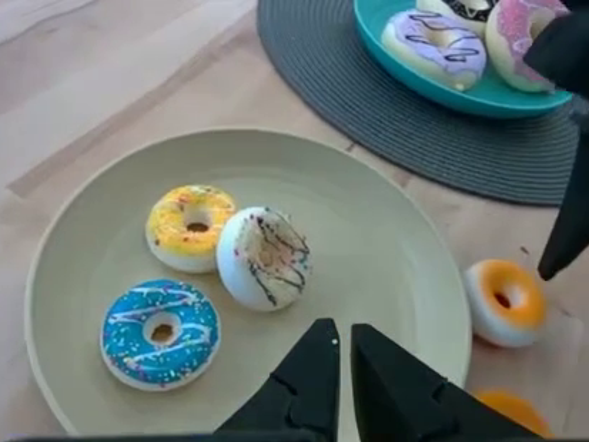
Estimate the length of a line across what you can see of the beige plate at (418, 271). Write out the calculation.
Actual size ≈ 20.0 cm
Edge pixels: (38, 246), (469, 361)
Apparent size = √((469 - 38)² + (361 - 246)²) = 446 px
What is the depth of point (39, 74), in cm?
28.9
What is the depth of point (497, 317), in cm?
23.2
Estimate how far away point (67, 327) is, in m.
0.19
